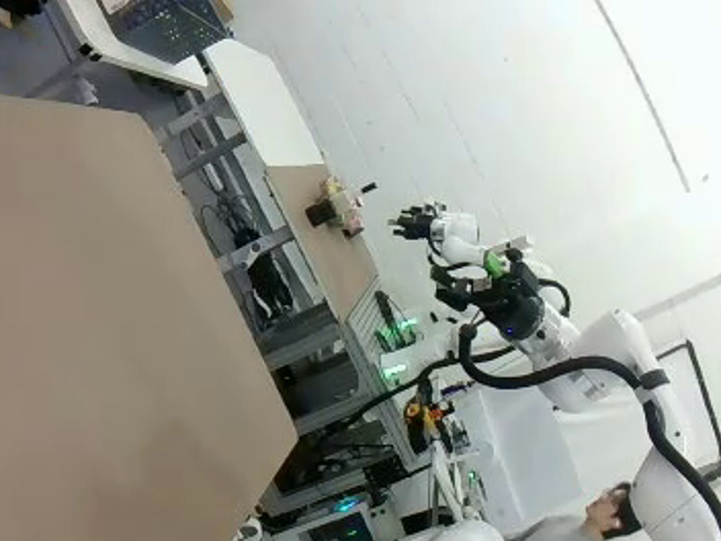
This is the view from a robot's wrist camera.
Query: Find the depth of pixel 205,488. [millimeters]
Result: 832 millimeters
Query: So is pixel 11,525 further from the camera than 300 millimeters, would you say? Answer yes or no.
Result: yes
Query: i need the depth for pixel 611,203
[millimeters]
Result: 4041 millimeters
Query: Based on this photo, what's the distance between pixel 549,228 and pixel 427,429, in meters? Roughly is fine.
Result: 1.78 meters
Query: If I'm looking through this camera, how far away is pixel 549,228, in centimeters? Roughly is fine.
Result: 413 centimeters
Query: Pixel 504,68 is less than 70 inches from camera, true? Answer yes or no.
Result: no
